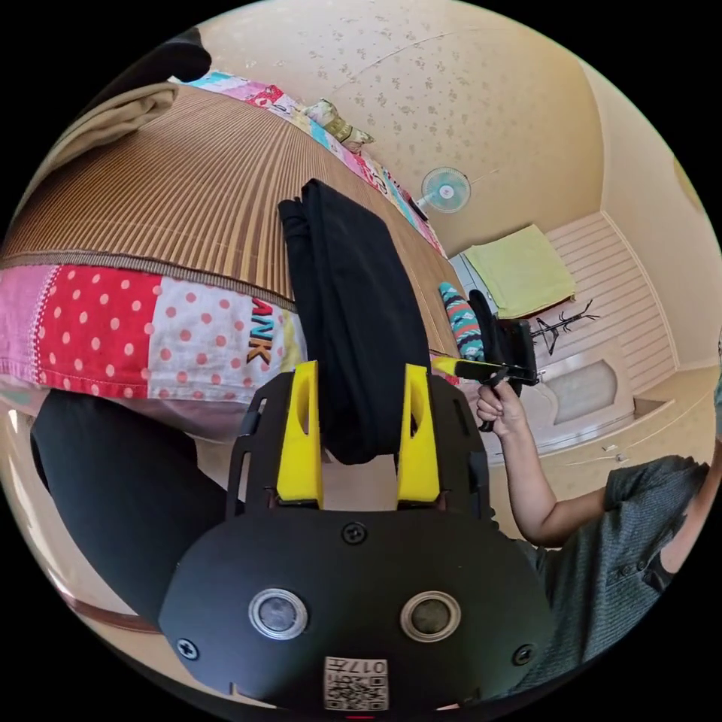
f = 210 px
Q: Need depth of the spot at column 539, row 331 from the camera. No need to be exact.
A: 183 centimetres
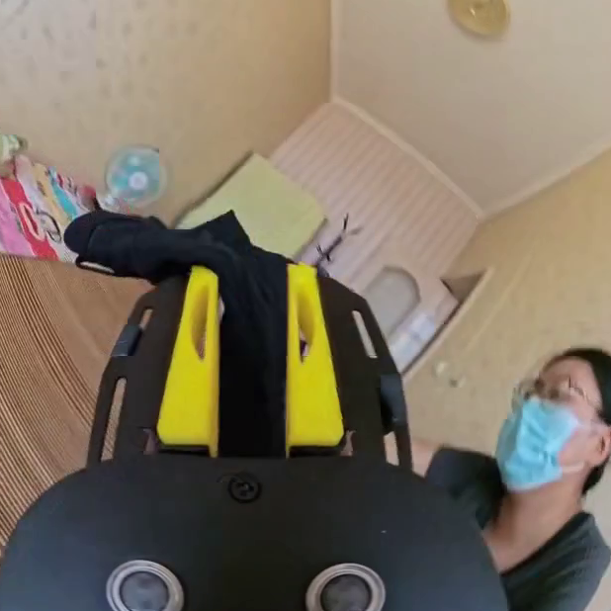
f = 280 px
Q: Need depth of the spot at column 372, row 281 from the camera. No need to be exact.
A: 283 centimetres
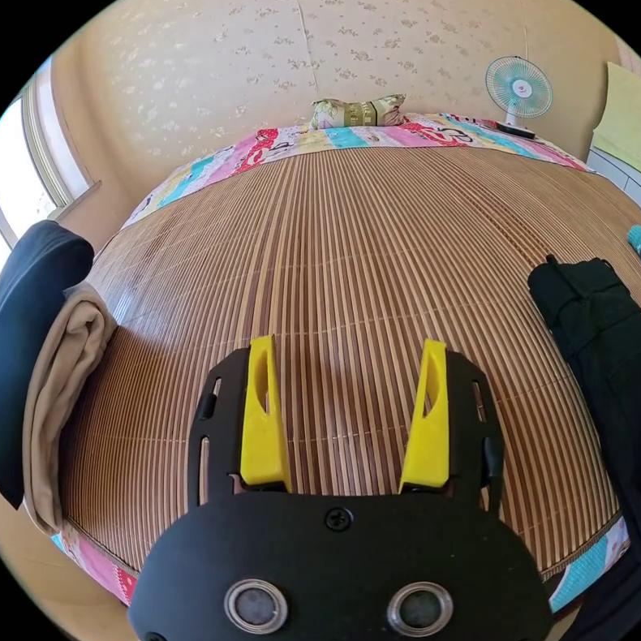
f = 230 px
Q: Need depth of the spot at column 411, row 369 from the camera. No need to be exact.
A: 16 centimetres
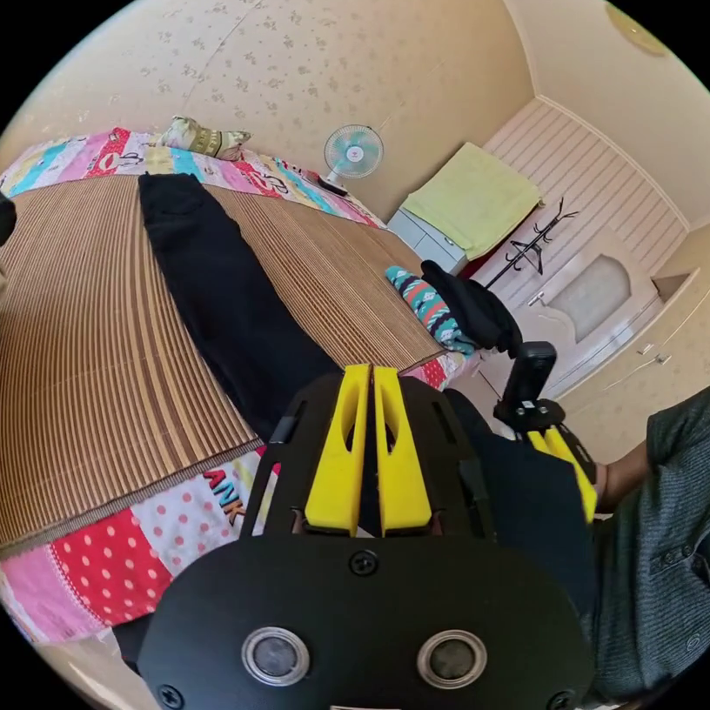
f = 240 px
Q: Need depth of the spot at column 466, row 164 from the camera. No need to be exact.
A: 176 centimetres
